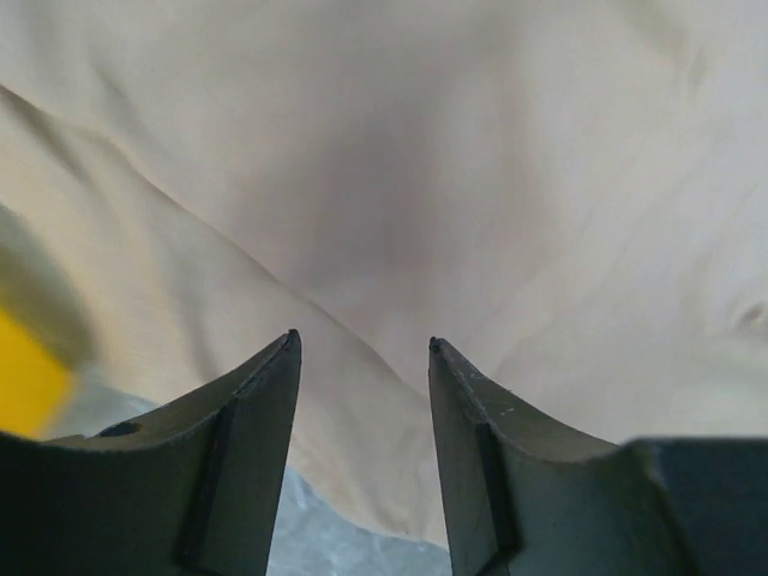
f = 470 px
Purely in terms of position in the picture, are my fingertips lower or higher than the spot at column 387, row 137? lower
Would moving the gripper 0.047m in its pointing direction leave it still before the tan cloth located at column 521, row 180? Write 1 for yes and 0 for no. 1
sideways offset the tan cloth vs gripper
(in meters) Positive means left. -0.060
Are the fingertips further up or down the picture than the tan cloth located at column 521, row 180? down
